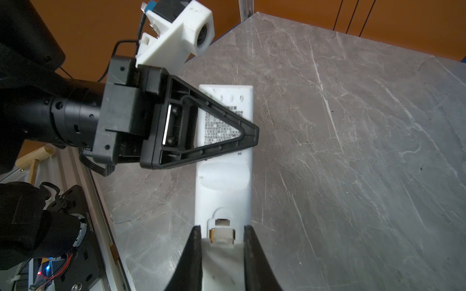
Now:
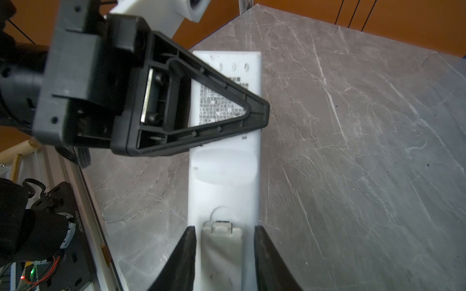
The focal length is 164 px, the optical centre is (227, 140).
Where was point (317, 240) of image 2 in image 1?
[310, 241]
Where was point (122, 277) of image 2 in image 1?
[128, 274]
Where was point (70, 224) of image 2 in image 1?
[81, 224]
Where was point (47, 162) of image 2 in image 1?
[61, 167]
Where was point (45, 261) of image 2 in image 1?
[59, 258]
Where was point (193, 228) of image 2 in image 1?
on the gripper
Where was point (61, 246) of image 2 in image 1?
[74, 245]
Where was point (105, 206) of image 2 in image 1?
[114, 207]
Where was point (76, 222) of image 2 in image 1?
[87, 223]
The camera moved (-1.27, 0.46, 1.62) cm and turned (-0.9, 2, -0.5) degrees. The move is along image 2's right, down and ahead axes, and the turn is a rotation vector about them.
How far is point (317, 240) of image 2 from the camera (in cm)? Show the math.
In image 1: (310, 241)
Lens distortion: small, but non-square pixels can throw off triangulation
Depth ≈ 22.1 cm
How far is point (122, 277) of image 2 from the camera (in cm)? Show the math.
In image 1: (128, 274)
Lens distortion: small, but non-square pixels can throw off triangulation
Depth ≈ 23.7 cm
